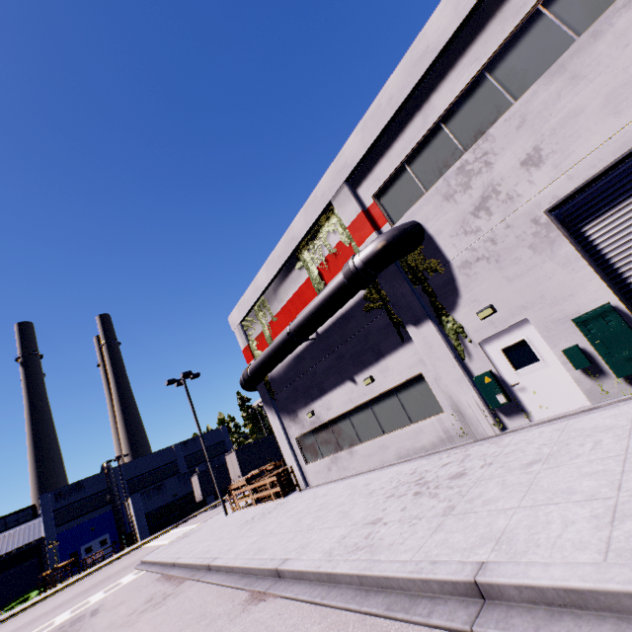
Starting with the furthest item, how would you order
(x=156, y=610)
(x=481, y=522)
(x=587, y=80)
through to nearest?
(x=156, y=610) > (x=587, y=80) > (x=481, y=522)

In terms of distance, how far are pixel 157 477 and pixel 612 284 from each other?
55624 millimetres

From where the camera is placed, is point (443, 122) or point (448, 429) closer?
point (443, 122)

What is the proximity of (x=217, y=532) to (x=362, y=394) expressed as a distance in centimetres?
1050

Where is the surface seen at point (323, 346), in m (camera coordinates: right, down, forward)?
(0.34, 1.38, 14.49)

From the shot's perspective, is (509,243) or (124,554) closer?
(509,243)

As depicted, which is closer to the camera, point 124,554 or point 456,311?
point 456,311

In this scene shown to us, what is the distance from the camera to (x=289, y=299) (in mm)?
15914

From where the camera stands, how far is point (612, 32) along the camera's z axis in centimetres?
666

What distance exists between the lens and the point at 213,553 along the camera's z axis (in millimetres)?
11539

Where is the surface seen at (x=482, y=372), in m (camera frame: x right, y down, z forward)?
(4.98, 1.70, 9.45)

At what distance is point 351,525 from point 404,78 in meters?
12.7

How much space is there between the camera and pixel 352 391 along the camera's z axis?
13508mm

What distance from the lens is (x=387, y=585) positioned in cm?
457

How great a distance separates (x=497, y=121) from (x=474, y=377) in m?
7.09

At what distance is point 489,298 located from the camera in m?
9.06

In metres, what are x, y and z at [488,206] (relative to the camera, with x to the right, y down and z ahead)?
(4.80, -3.04, 8.80)

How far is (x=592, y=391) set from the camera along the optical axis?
763cm

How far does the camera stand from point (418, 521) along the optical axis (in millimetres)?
5793

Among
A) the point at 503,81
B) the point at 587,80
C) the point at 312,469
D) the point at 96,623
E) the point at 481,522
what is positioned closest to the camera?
the point at 481,522

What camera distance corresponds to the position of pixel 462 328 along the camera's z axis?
9688 millimetres

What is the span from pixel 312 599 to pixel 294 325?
9597 millimetres

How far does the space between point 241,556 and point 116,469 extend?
4602 cm
